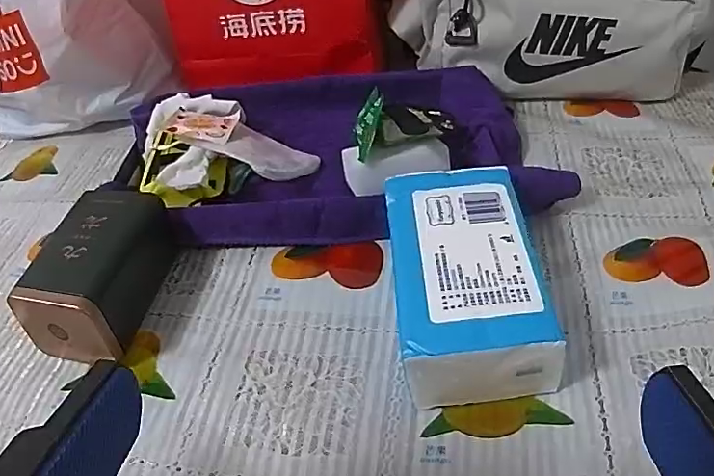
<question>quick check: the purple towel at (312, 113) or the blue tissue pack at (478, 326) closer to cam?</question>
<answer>blue tissue pack</answer>
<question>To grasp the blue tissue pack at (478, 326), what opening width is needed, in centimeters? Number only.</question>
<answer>8.6</answer>
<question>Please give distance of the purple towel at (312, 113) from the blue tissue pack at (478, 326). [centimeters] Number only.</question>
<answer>35.8</answer>
